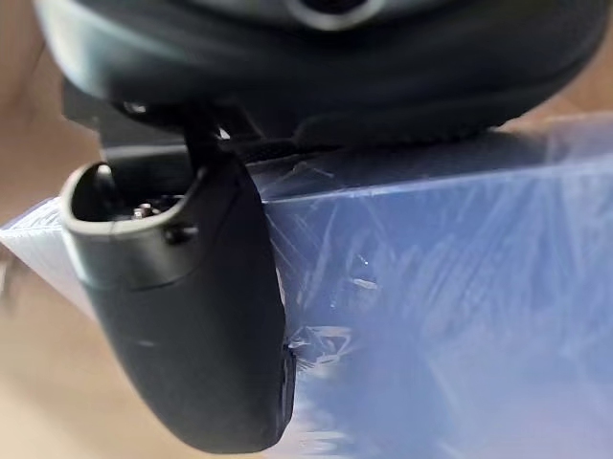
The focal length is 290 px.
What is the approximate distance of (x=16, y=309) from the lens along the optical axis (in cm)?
41.1

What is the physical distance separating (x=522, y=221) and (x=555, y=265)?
1.7cm

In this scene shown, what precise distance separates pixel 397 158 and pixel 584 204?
44 millimetres

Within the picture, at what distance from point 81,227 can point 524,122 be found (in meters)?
0.105

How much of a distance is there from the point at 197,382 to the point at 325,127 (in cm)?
6.5

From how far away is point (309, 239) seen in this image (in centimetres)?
8.2

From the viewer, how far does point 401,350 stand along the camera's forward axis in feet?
0.341

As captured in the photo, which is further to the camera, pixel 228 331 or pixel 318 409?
pixel 318 409

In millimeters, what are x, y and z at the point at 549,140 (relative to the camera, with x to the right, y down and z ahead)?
(57, -23, 69)

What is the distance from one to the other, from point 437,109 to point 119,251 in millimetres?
63

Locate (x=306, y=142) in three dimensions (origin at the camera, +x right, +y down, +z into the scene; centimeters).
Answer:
(-0.2, -2.0, 6.4)

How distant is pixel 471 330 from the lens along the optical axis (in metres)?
0.091

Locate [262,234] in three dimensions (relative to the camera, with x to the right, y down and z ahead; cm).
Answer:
(-1.3, 0.0, 7.6)

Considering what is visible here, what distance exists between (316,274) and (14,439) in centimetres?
55.6

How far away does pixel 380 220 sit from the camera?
0.076 metres

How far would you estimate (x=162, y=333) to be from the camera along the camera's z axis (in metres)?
0.061

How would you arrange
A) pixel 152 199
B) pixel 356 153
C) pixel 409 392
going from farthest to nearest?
1. pixel 409 392
2. pixel 356 153
3. pixel 152 199

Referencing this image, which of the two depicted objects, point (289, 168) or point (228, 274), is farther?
point (289, 168)

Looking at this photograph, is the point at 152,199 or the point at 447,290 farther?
the point at 447,290

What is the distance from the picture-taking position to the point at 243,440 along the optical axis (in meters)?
0.084

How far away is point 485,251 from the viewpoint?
7.6 cm

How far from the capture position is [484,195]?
6.8cm

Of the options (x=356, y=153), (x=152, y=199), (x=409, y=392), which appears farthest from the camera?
(x=409, y=392)
